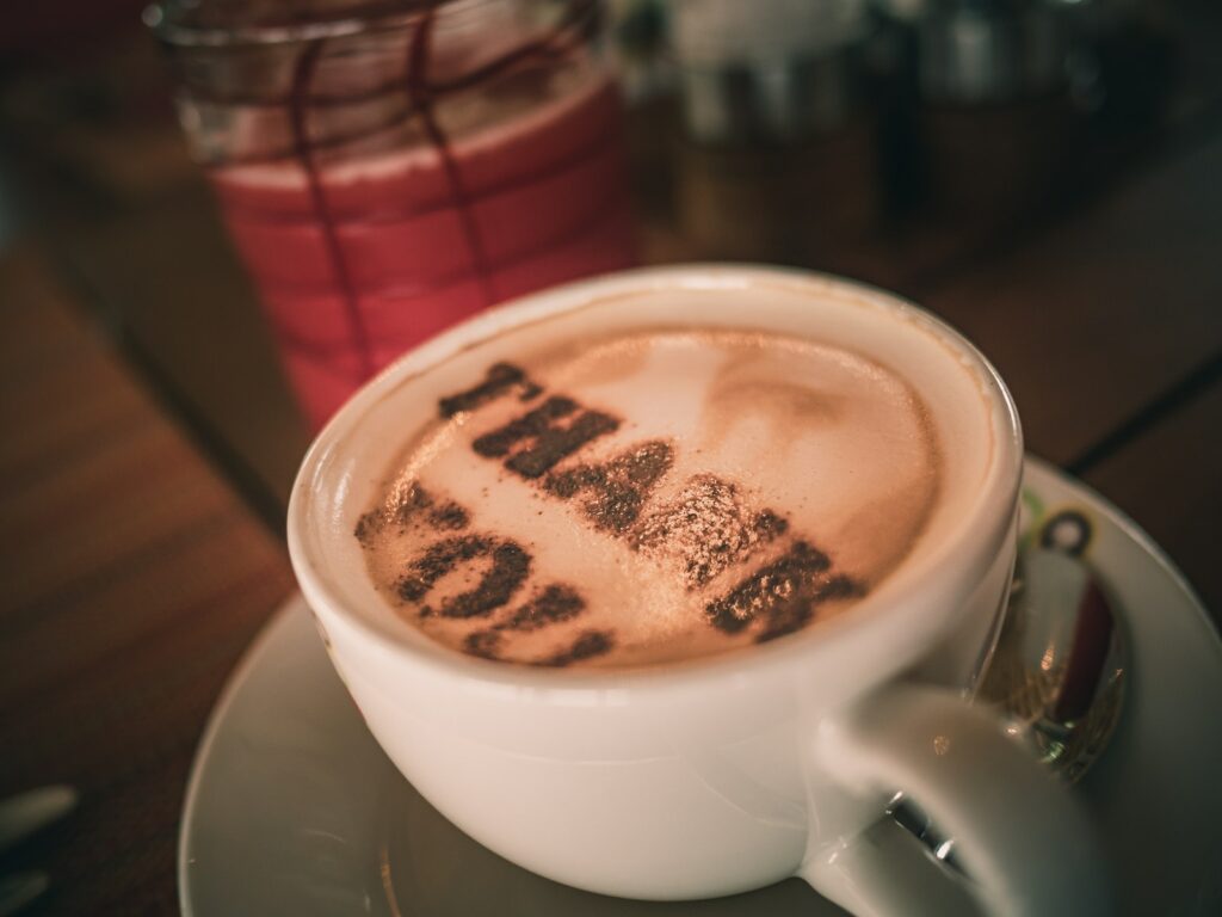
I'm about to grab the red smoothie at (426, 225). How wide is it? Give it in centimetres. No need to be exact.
8 centimetres
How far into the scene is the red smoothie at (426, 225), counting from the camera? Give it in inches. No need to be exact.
11 inches
